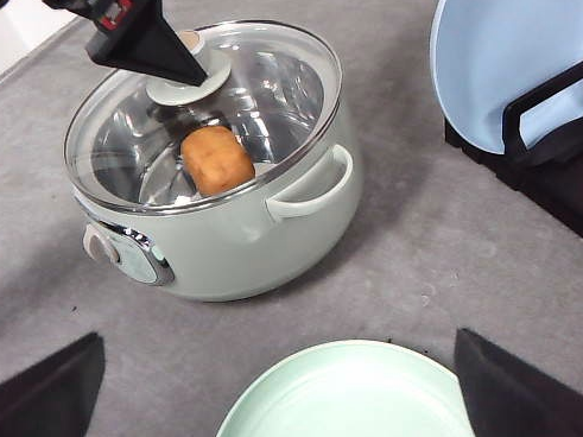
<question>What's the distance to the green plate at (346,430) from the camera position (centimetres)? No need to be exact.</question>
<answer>Roughly 38 centimetres.</answer>
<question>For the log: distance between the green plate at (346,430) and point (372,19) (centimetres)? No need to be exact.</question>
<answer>55 centimetres or so.</answer>
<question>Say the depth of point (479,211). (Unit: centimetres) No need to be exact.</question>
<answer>That's 48 centimetres.</answer>
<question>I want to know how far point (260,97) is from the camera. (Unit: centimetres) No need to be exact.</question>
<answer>Roughly 52 centimetres from the viewpoint.</answer>
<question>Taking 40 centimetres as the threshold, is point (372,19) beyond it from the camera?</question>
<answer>yes</answer>
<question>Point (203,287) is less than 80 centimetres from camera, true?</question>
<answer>yes</answer>
